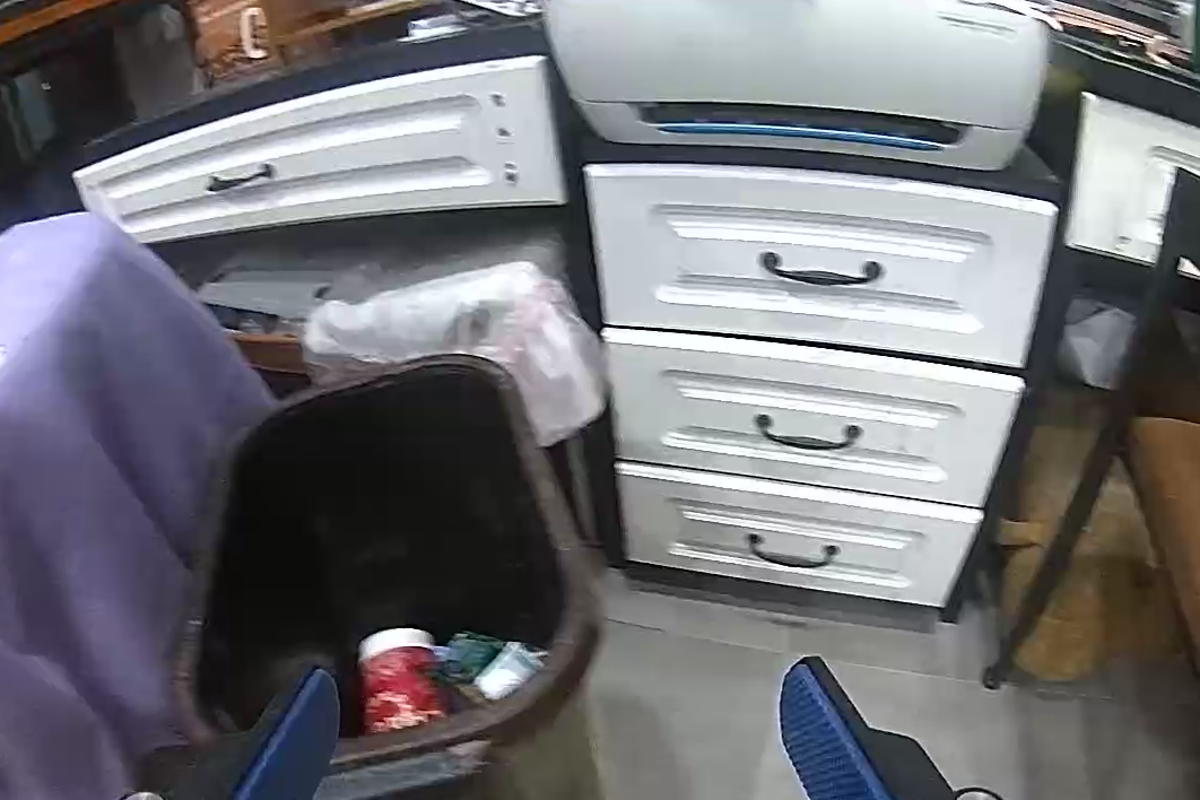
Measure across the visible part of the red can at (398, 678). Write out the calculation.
Physical span: about 5.8 cm
Edges: (363, 684), (434, 672)
Apparent span = sqrt((434 - 363)^2 + (684 - 672)^2) = 72 px
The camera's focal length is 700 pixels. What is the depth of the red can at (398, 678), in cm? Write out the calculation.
Depth = focal length * physical span / apparent span = 700 * 5.8 / 72 = 56.4 cm
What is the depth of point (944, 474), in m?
0.66
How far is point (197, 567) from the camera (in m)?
0.35
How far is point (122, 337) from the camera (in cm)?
31.6
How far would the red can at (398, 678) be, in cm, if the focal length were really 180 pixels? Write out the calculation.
Depth = focal length * physical span / apparent span = 180 * 5.8 / 72 = 14.5 cm
